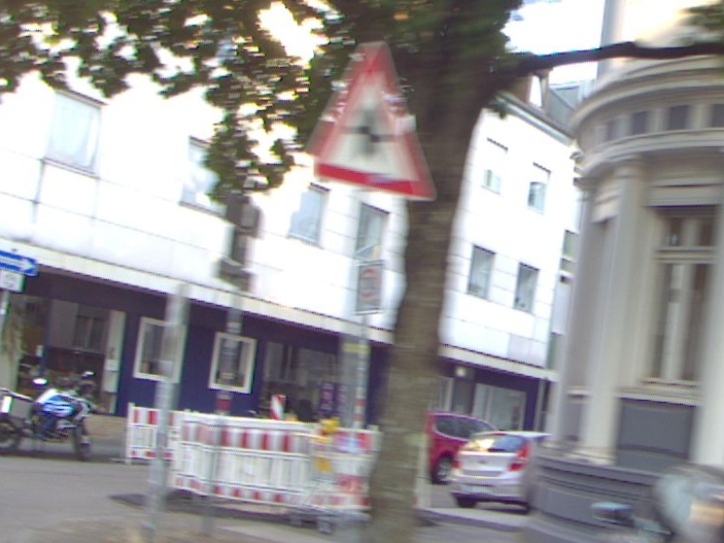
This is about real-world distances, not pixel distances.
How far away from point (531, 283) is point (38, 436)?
65.2 feet

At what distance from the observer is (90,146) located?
22.6m

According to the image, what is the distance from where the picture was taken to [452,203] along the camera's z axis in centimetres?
707

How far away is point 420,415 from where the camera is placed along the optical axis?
7.08 metres

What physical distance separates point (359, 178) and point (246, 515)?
755 cm

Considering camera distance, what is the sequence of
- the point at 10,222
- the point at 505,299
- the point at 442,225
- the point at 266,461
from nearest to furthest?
the point at 442,225 → the point at 266,461 → the point at 10,222 → the point at 505,299

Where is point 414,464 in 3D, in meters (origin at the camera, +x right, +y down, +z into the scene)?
(0.37, 1.29, 7.07)

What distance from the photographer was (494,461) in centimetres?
1738

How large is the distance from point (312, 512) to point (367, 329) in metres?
14.5

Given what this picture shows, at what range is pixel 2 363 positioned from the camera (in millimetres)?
23272

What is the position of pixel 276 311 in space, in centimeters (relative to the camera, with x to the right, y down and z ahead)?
(-189, 91, 2393)

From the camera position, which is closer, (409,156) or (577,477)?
(409,156)

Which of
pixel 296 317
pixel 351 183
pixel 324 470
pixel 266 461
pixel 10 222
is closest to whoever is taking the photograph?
pixel 351 183

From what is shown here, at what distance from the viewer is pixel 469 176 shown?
7.17 metres

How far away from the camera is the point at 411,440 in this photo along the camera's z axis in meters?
7.05

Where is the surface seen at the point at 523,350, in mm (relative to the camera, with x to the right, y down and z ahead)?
(5407, 2502, 33663)

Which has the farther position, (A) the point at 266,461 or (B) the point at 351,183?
(A) the point at 266,461

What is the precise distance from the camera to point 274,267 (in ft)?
85.2

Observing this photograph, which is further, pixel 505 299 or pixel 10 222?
pixel 505 299

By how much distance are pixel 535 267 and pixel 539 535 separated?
2265cm

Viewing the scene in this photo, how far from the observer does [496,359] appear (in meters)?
30.0

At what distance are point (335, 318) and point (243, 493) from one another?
14880mm

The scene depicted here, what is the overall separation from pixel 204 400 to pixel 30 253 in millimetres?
6148
